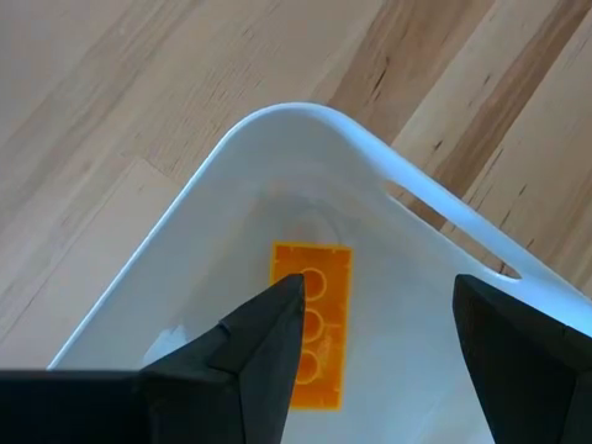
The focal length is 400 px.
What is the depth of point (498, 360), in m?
0.083
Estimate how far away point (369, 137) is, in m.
0.107
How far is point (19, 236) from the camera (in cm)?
16.7
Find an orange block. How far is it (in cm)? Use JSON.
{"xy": [320, 260], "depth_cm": 15.4}
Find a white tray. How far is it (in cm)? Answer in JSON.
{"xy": [287, 183], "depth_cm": 18.6}
